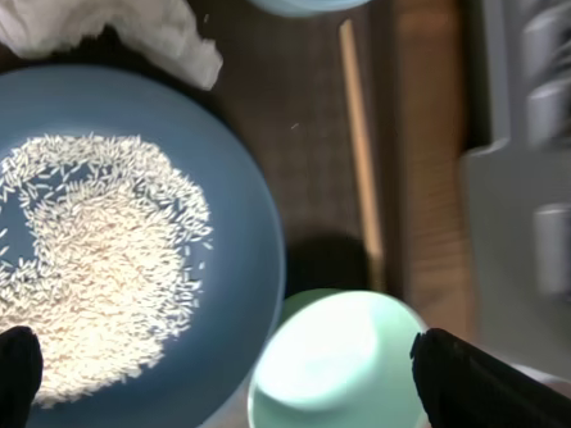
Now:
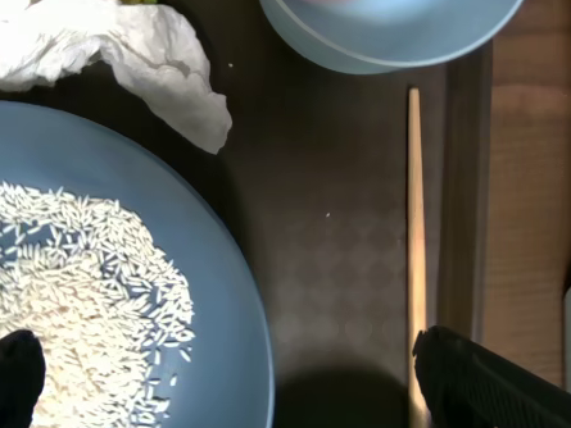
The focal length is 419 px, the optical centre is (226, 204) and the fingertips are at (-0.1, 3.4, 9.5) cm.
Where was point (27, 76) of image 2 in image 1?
[54, 43]
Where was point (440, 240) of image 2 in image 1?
[374, 135]
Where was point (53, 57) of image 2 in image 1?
[74, 25]
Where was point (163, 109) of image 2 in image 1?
[167, 58]
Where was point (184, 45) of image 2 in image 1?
[175, 5]
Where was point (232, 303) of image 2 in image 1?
[243, 193]
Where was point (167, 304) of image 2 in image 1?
[188, 209]
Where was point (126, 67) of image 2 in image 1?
[134, 28]
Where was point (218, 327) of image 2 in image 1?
[232, 217]
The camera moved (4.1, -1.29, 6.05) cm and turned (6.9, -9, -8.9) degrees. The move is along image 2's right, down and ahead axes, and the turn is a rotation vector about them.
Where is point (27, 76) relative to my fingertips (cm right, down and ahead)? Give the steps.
Same point in image 1: (54, 43)
Lens distortion: small
Without the rotation = (54, 43) rotated by (-6.9, 9, 8.9) degrees = (152, 87)
Parallax in x = 152 - 27 = 125 px
Pixels from centre = 152 - 226 = -74 px
Depth = (focal length * move right - pixels from centre * move ahead) / parallax = (419 * 4.1 - (-74) * 6.05) / 125 = (1717.9 - (-447.7)) / 125 = 2165.6 / 125 = 17.3 cm
Right of the camera ~ -8.4 cm
Down from the camera ~ -5.4 cm
Offset = (right, down, depth) - fingertips = (-8.4, -5.4, 17.3) - (-0.1, 3.4, 9.5) = (-8.3, -8.8, 7.8) cm
Would the fingertips close on that exact spot? no
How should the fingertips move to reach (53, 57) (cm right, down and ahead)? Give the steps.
Same point in image 1: (74, 25)
Lens distortion: small
Without the rotation = (74, 25) rotated by (-6.9, 9, 8.9) degrees = (173, 73)
Parallax in x = 173 - 53 = 120 px
Pixels from centre = 173 - 226 = -53 px
Depth = (focal length * move right - pixels from centre * move ahead) / parallax = (419 * 4.1 - (-53) * 6.05) / 120 = (1717.9 - (-320.65)) / 120 = 2038.55 / 120 = 17.0 cm
Right of the camera ~ -7.1 cm
Down from the camera ~ -6.1 cm
Offset = (right, down, depth) - fingertips = (-7.1, -6.1, 17.0) - (-0.1, 3.4, 9.5) = (-7.0, -9.5, 7.5) cm
Would the fingertips close on that exact spot? no
